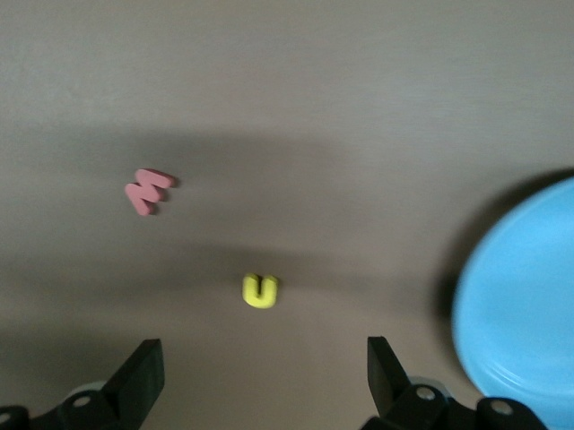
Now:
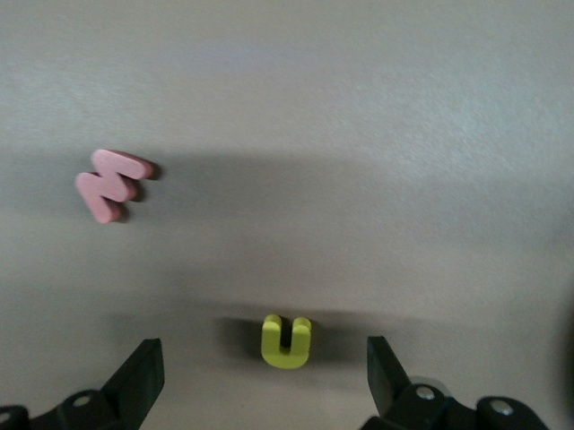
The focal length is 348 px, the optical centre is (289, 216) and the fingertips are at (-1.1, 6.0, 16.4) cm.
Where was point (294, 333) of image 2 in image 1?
[266, 285]
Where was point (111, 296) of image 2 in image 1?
[147, 264]
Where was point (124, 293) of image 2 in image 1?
[156, 261]
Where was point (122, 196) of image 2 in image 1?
[155, 199]
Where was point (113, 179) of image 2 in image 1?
[149, 188]
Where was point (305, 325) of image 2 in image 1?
[273, 281]
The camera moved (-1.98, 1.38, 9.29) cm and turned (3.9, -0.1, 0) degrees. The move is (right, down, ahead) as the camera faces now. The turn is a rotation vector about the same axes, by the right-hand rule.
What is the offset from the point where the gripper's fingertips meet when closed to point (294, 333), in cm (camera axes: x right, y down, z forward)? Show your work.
Same point in image 1: (266, 285)
Lens distortion: small
Without the rotation = (266, 285) rotated by (-3.9, 0.1, 0) degrees = (266, 310)
Shift in x = 266 - 294 = -28 px
Pixels from centre = 266 - 289 = -23 px
Depth = (focal length * move right - pixels from centre * move ahead) / shift = (348 * (-1.98) - (-23) * 9.29) / (-28) = (-689.04 - (-213.67)) / (-28) = -475.37 / (-28) = 17.0 cm
Right of the camera = (x - centre x) * depth / focal length = (294 - 289) * 17.0 / 348 = 0.2 cm
Down from the camera = (y - centre y) * depth / focal length = (333 - 216) * 17.0 / 348 = 5.7 cm
Offset = (right, down, depth) - fingertips = (0.2, 5.7, 17.0) - (-1.1, 6.0, 16.4) = (1.3, -0.3, 0.6) cm
Between the fingers? maybe
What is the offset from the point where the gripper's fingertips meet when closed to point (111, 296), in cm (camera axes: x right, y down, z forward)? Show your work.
Same point in image 1: (147, 264)
Lens distortion: small
Without the rotation = (147, 264) rotated by (-3.9, 0.1, 0) degrees = (146, 288)
Shift in x = 146 - 111 = 35 px
Pixels from centre = 146 - 289 = -143 px
Depth = (focal length * move right - pixels from centre * move ahead) / shift = (348 * (-1.98) - (-143) * 9.29) / 35 = (-689.04 - (-1328.47)) / 35 = 639.43 / 35 = 18.3 cm
Right of the camera = (x - centre x) * depth / focal length = (111 - 289) * 18.3 / 348 = -9.4 cm
Down from the camera = (y - centre y) * depth / focal length = (296 - 216) * 18.3 / 348 = 4.2 cm
Offset = (right, down, depth) - fingertips = (-9.4, 4.2, 18.3) - (-1.1, 6.0, 16.4) = (-8.3, -1.8, 1.9) cm
Between the fingers? no
